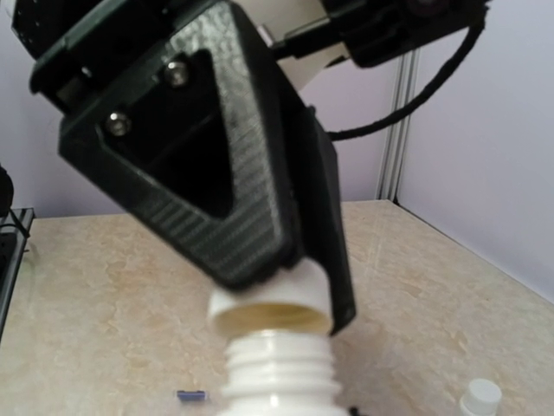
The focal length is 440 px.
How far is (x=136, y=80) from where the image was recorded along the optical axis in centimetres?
11.4

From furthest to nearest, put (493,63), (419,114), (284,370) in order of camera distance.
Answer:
(419,114), (493,63), (284,370)

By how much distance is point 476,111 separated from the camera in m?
0.74

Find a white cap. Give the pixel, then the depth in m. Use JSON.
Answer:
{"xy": [269, 308], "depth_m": 0.081}

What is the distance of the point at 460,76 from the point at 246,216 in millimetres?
812

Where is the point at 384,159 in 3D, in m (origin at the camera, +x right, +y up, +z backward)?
(0.250, 0.110, -0.967)

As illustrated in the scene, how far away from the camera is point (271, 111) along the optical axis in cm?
10.0

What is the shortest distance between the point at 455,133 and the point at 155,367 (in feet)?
2.21

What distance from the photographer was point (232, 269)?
0.08 metres

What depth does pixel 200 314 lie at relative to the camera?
496 mm

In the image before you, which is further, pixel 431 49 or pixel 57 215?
pixel 431 49

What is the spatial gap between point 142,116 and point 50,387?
35.0 cm

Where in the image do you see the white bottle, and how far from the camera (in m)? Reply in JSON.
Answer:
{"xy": [280, 373], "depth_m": 0.078}

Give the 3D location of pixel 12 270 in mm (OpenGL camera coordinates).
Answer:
(-340, -82, -524)

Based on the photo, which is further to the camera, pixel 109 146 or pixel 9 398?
pixel 9 398

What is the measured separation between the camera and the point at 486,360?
451mm

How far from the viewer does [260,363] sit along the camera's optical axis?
8.0 centimetres

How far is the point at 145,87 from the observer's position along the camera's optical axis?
0.11 meters

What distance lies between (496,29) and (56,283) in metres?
0.78
